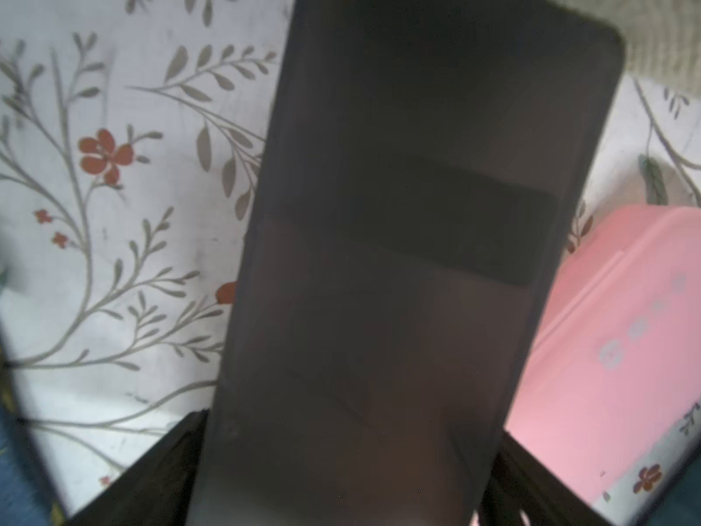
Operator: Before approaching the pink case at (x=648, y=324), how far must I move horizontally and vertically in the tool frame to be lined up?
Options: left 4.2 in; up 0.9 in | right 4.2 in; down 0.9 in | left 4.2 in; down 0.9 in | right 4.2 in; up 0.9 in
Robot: right 4.2 in; up 0.9 in
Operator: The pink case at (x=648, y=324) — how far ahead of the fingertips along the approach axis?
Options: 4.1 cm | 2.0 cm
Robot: 2.0 cm
